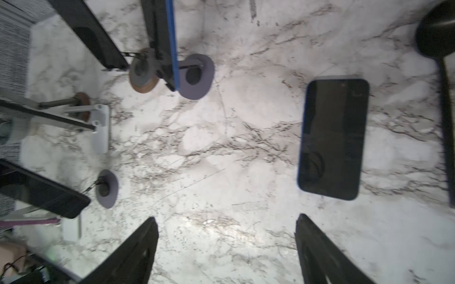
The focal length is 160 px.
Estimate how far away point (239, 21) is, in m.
0.28
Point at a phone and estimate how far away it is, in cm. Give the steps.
Location: (335, 111)
Edges: (326, 195), (339, 79)
Size in the image = √((339 - 326)² + (195 - 79)²) = 117 px
Physical size ≈ 14.6 cm
Distance from the camera = focal length · physical size / size in the image = 160 · 14.6 / 117 = 20.0 cm
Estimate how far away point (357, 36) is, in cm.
21.3
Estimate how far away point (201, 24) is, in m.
0.31
